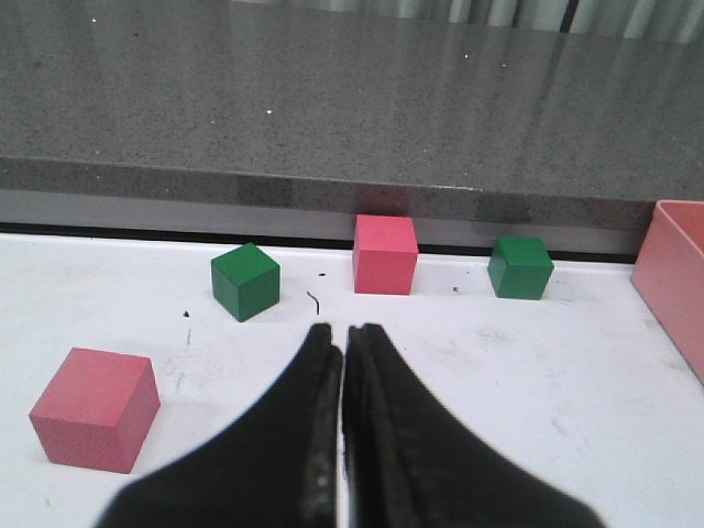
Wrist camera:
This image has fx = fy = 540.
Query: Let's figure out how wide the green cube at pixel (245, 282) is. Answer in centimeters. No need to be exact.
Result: About 7 cm, judging by the image.
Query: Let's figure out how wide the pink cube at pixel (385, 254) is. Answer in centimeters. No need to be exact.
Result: About 6 cm, judging by the image.
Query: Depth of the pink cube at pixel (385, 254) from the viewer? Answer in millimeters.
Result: The depth is 536 mm.
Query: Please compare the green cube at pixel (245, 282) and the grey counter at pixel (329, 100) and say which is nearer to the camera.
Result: The green cube is closer.
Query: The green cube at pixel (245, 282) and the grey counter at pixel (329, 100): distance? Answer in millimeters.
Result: The distance is about 325 mm.
